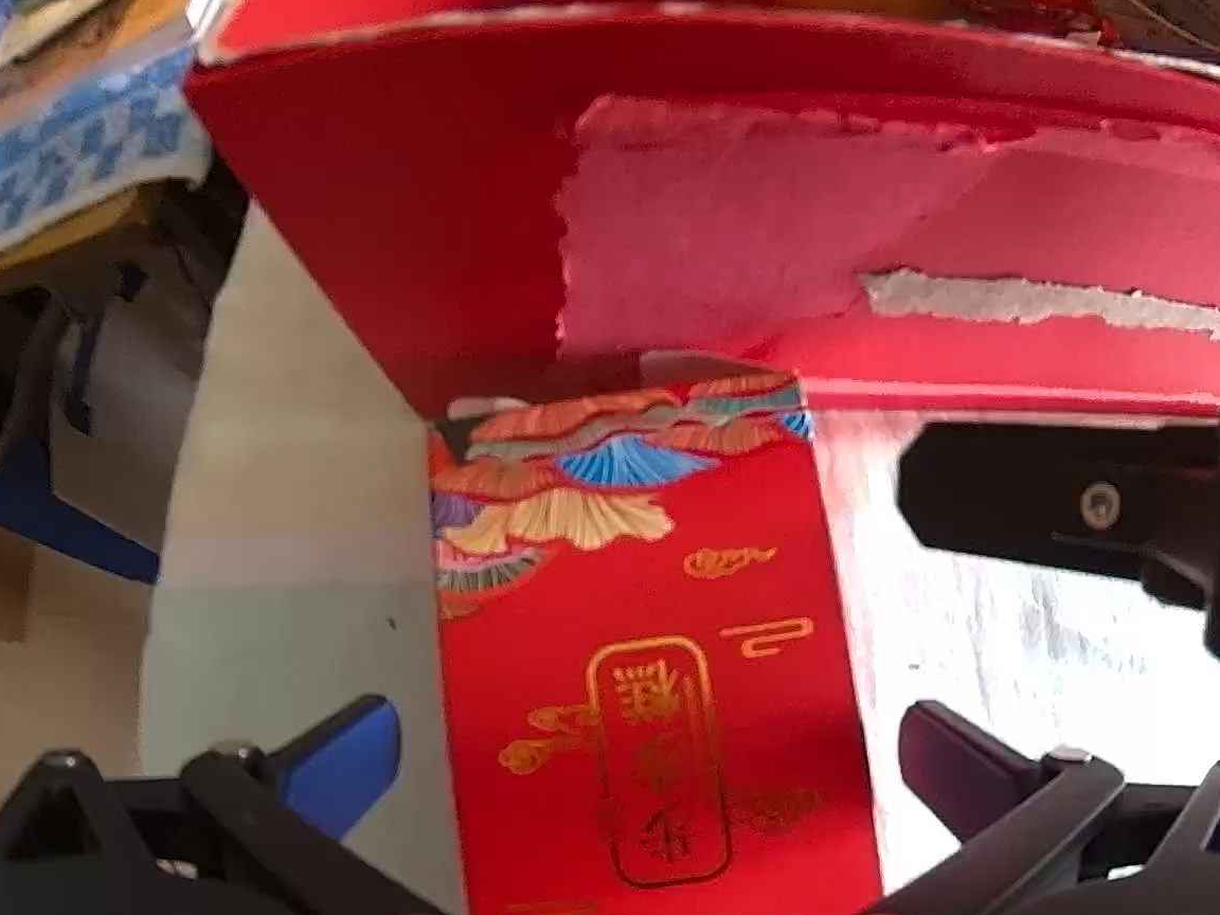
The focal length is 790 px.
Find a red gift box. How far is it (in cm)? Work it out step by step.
Position in the image: (658, 754)
Edge pixels: (445, 700), (848, 651)
Apparent size = √((848 - 445)² + (700 - 651)²) = 406 px
Real size ≈ 7.7 cm
Distance from the camera = focal length × real size / apparent size = 790 × 7.7 / 406 = 15.0 cm
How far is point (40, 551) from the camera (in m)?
1.013
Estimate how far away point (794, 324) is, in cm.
15.8
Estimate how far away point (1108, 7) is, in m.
0.184
